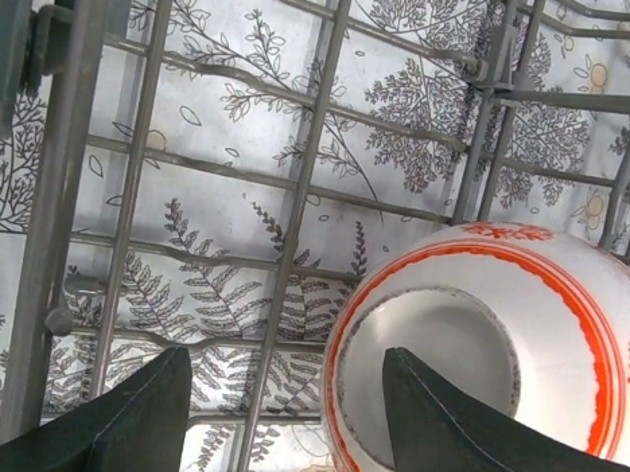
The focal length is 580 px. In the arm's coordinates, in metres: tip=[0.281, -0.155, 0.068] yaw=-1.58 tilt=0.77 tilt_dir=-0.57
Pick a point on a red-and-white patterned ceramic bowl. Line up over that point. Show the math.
Red-and-white patterned ceramic bowl: at (510, 304)
Going straight down, the gripper lands at: (212, 298)
Gap right in the picture ≈ 0.054 m
Gap up in the picture ≈ 0.011 m
Picture right, in the arm's axes = (cos(yaw), sin(yaw)) = (cos(-1.58), sin(-1.58)) = (-0.009, -1.000)
Picture up, in the arm's axes = (-sin(yaw), cos(yaw)) = (1.000, -0.009)
Move = gap right × picture right + gap up × picture up = 0.054 × (-0.009, -1.000) + 0.011 × (1.000, -0.009) = (0.011, -0.054) m
Goal = tip + move = (0.281, -0.155) + (0.011, -0.054) = (0.292, -0.209) m
Length of the move = √(0.011² + (-0.054)²) = 0.055 m
Lined up before the move (within 0.02 m)? 0.055 ≥ 0.02, so no
